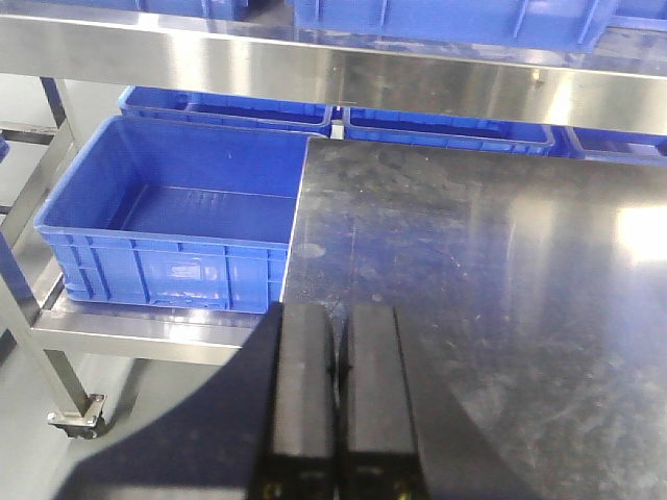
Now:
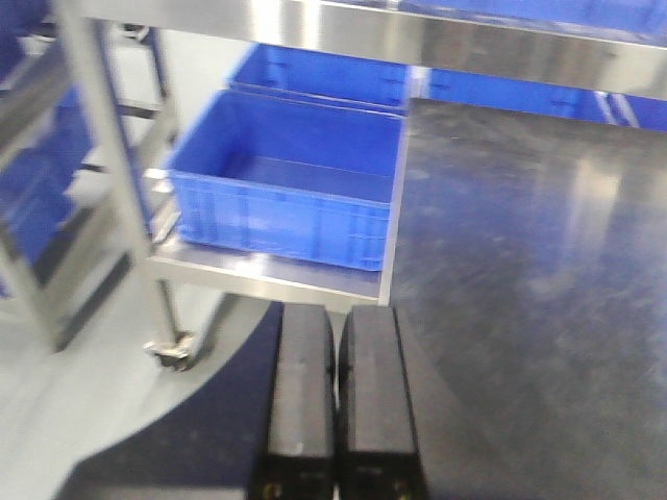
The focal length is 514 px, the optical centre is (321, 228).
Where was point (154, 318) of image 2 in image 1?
[52, 388]
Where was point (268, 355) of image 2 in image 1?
on the gripper
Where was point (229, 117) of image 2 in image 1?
[123, 147]
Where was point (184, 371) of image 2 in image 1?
[98, 437]
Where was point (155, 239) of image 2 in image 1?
[38, 303]
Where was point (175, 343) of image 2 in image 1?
[82, 412]
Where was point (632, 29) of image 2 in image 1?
[558, 49]
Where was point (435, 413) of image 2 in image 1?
on the gripper
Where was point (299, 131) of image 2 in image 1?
[207, 158]
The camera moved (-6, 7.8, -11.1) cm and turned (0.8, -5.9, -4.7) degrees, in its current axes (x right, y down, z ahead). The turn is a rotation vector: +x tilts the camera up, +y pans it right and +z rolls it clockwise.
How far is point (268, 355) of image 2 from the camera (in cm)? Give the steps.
Same point in image 1: it moves with the camera, so can't triangulate
Depth ≈ 9.5 cm
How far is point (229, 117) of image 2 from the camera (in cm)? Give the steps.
Same point in image 1: (123, 147)
Lens distortion: small
Corrected for the turn = (123, 147) rotated by (-0.8, 5.9, 4.7) degrees = (189, 144)
Disparity in x = 189 − 229 = -40 px
Pixels from centre = 189 − 321 = -132 px
Depth = (focal length × move right − pixels from centre × move ahead) / disparity = (514 × (-6) − (-132) × (-11.1)) / (-40) = (-3084 − 1465.2) / (-40) = -4549.2 / (-40) = 113.7 cm
